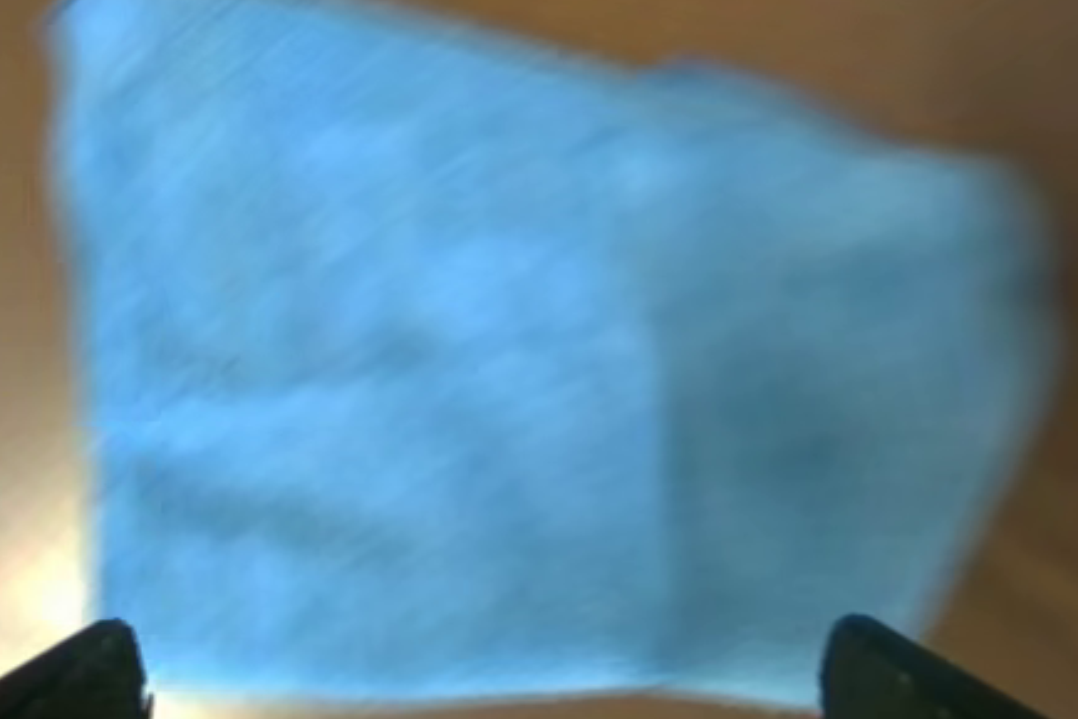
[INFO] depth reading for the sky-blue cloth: 10.5 inches
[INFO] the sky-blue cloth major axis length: 12.8 inches
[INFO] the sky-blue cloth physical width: 8.4 inches
